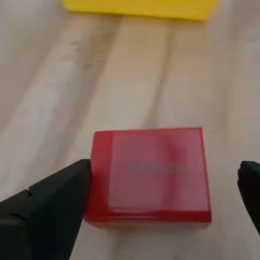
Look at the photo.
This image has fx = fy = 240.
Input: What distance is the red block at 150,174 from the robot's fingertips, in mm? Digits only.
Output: 9
